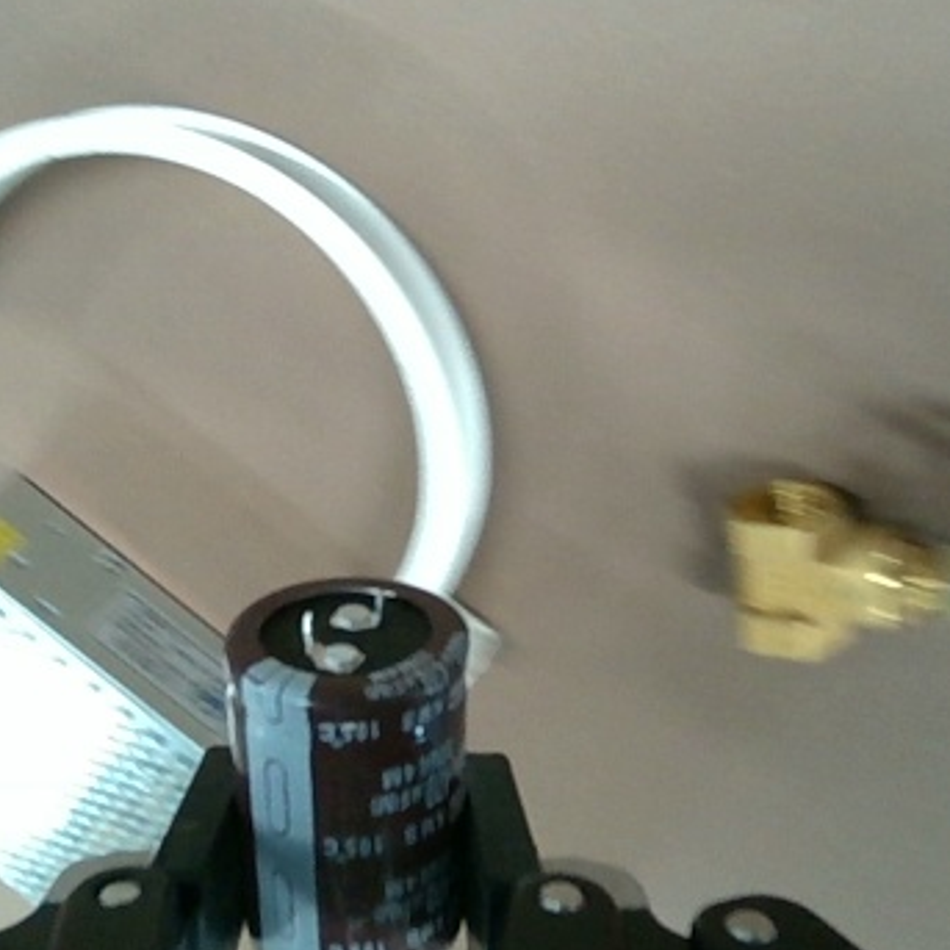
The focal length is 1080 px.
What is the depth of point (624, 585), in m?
0.27
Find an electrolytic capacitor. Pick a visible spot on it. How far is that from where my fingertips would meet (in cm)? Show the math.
Where the fingertips would meet: at (356, 846), depth ≈ 16.4 cm
Electrolytic capacitor: at (347, 779), depth ≈ 12.5 cm
Forward = object depth - fingertip depth = 12.5 - 16.4 = -3.9 cm
Right of the fingertips ≈ 0.1 cm
Down from the fingertips ≈ -2.3 cm
Distance = √(forward² + right² + down²) = √((-3.9)² + 0.1² + (-2.3)²) = 4.5 cm
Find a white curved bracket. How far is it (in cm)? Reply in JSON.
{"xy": [369, 258], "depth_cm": 23.1}
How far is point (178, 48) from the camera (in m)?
0.25
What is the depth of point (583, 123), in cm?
23.0
